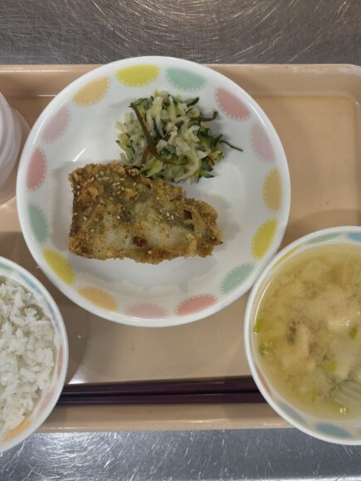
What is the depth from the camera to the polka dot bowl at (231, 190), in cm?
33.9
